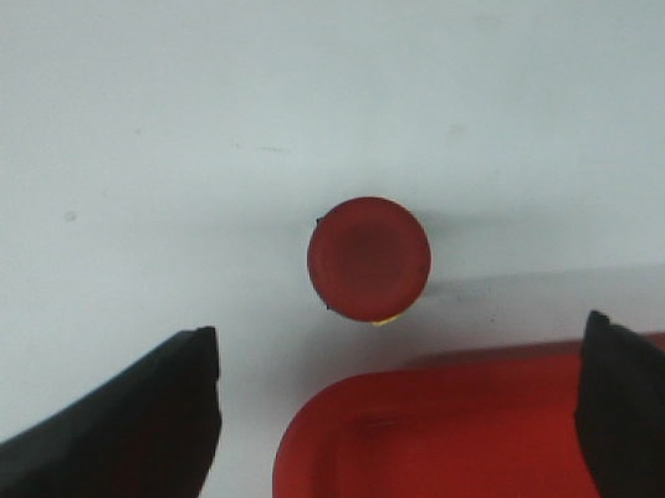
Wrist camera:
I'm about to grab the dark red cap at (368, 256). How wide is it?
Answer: 39 mm
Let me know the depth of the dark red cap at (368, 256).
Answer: 191 mm
